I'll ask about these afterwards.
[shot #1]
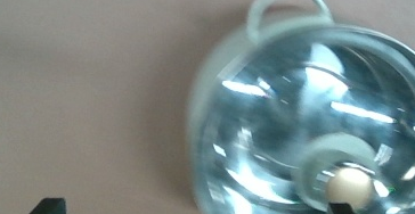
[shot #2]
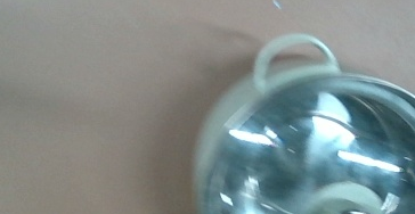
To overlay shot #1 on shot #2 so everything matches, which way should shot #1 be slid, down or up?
Down

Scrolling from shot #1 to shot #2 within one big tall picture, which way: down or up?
Up

